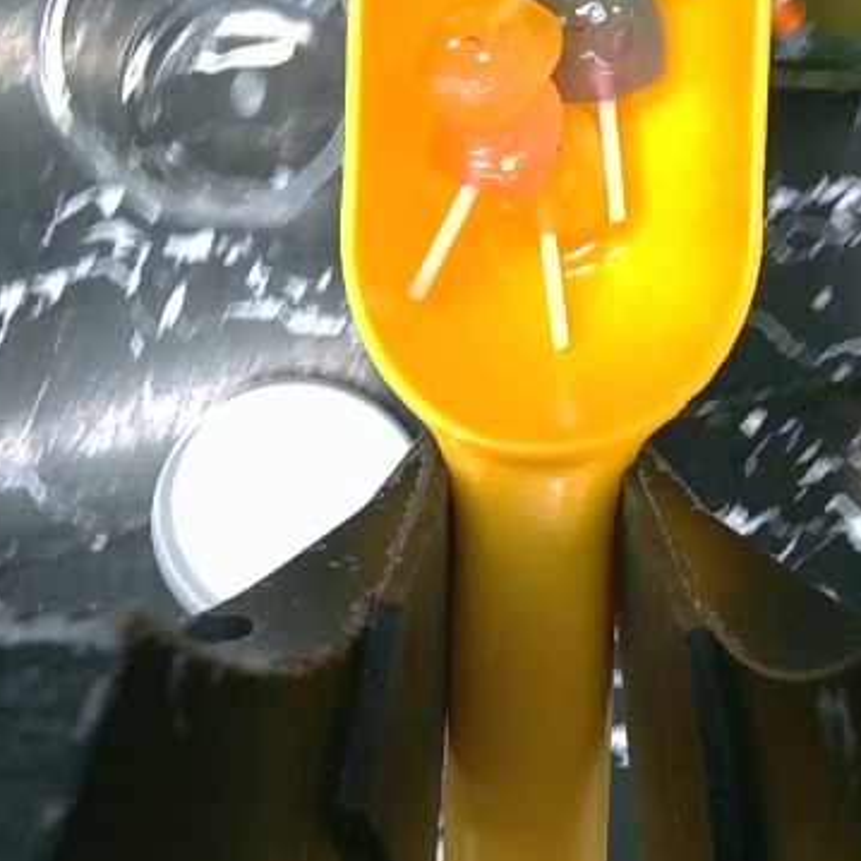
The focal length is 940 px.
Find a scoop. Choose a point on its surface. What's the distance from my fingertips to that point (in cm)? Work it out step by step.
Where the fingertips would meet: at (535, 456), depth ≈ 14.9 cm
Scoop: at (540, 430), depth ≈ 11.9 cm
Forward = object depth − fingertip depth = 11.9 − 14.9 = -3.0 cm
Right of the fingertips ≈ 0.1 cm
Down from the fingertips ≈ -0.7 cm
Total distance = √(forward² + right² + down²) = √((-3.0)² + 0.1² + (-0.7)²) = 3.1 cm
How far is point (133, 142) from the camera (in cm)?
29.0
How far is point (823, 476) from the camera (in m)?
0.330
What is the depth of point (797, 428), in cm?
32.7
